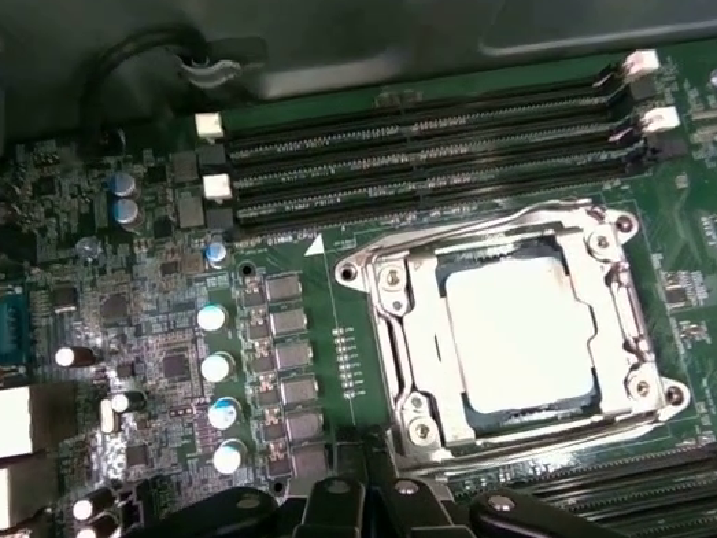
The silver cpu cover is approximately 3.3 inches in width.
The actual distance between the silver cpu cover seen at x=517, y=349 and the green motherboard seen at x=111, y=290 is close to 5.0 inches.
